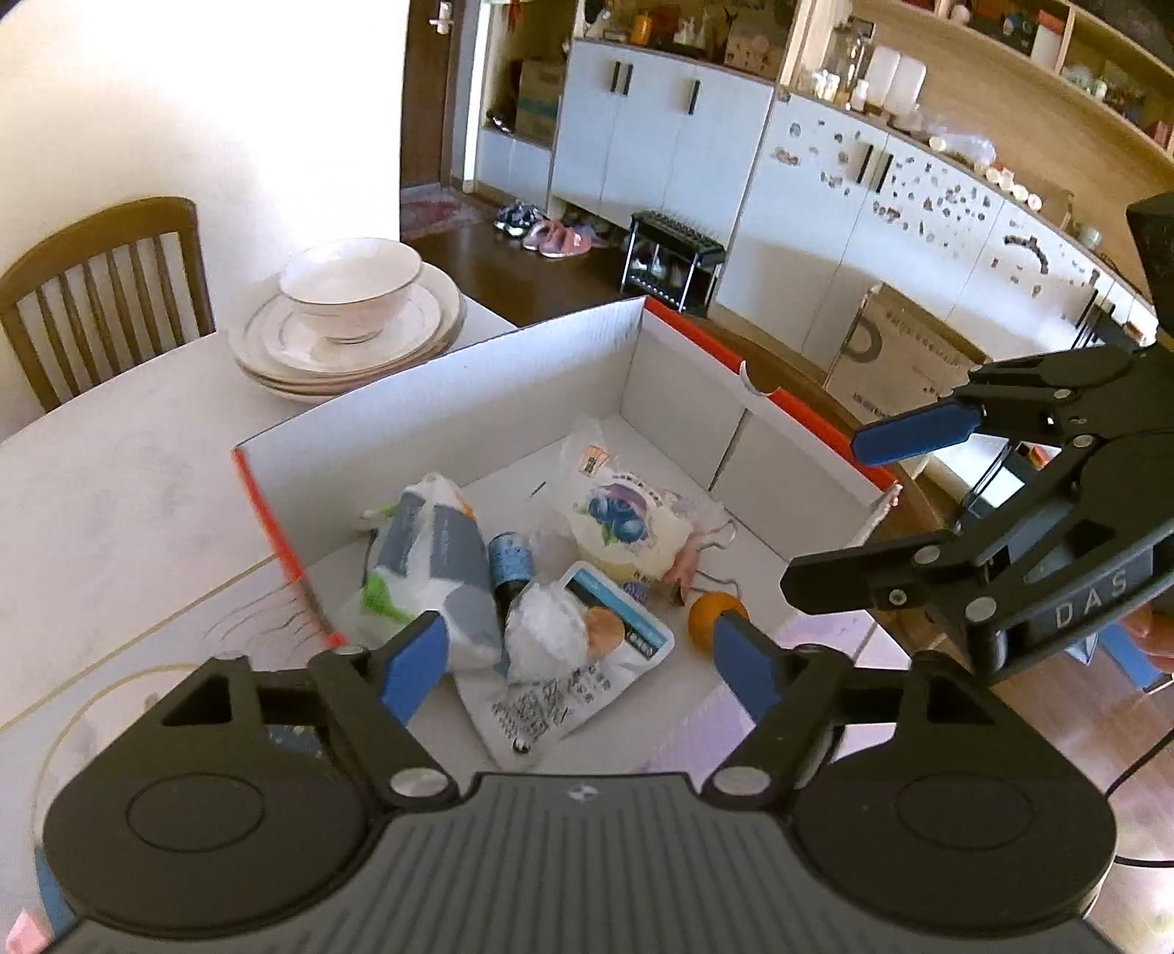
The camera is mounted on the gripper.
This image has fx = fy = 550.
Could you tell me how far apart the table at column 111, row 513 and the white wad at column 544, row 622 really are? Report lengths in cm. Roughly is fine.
The estimated distance from the white wad at column 544, row 622 to the table at column 111, row 513 is 33 centimeters.
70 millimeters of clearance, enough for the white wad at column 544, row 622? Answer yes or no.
Yes.
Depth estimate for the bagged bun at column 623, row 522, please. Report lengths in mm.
Relative to the camera, the bagged bun at column 623, row 522 sits at a depth of 289 millimeters.
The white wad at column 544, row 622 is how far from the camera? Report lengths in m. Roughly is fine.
The distance between the lens and the white wad at column 544, row 622 is 0.25 meters.
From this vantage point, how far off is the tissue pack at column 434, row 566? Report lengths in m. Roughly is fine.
From the lens, the tissue pack at column 434, row 566 is about 0.25 meters away.
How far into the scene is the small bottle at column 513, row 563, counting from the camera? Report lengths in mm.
Looking through the camera, the small bottle at column 513, row 563 is about 294 millimeters away.
